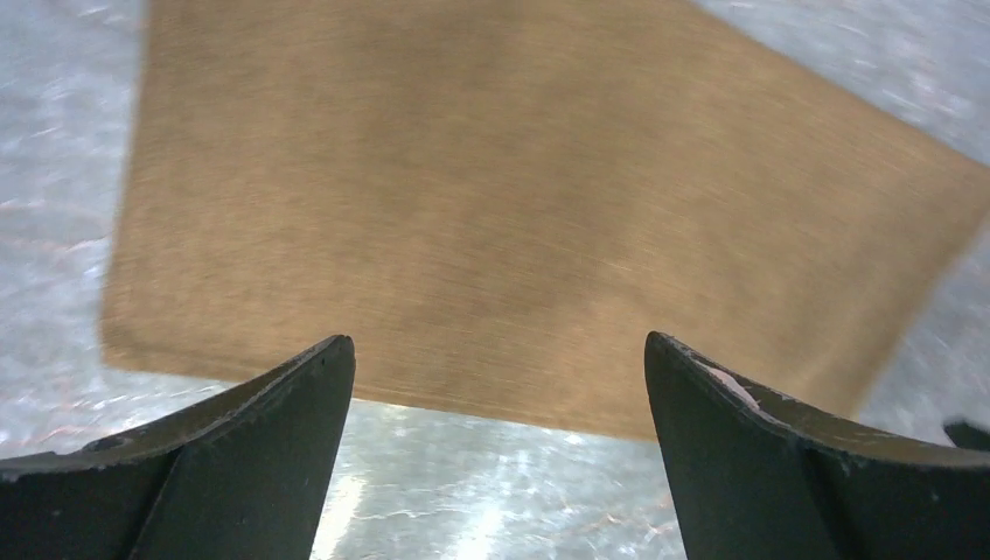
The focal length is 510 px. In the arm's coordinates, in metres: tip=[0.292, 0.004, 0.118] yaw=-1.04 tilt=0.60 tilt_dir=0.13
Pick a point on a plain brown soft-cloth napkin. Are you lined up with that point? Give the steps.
Plain brown soft-cloth napkin: at (489, 183)
Going straight down, the gripper lands at: (439, 248)
Gap right in the picture ≈ 0.026 m
Gap up in the picture ≈ 0.031 m
Picture right, in the arm's axes = (cos(yaw), sin(yaw)) = (cos(-1.04), sin(-1.04)) = (0.506, -0.862)
Picture up, in the arm's axes = (-sin(yaw), cos(yaw)) = (0.862, 0.506)
Move = gap right × picture right + gap up × picture up = 0.026 × (0.506, -0.862) + 0.031 × (0.862, 0.506) = (0.040, -0.007) m
Target = tip + move = (0.292, 0.004) + (0.040, -0.007) = (0.332, -0.003) m
Distance to move = √(0.040² + (-0.007)²) = 0.041 m
Lined up (within 0.02 m)? 0.041 ≥ 0.02, so no
